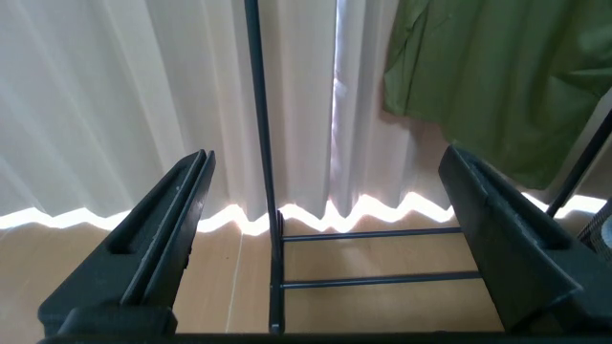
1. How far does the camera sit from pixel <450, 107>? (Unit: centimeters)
Depth: 66.9 cm.
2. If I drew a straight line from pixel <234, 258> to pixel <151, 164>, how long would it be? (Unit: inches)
I'd say 15.0 in.
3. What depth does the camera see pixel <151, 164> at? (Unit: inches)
Somewhere near 37.1 in.
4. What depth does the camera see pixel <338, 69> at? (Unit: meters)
0.742 m or so.
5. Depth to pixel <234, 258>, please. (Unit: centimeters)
94.8 cm from the camera.
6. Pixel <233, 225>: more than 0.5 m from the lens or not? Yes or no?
yes
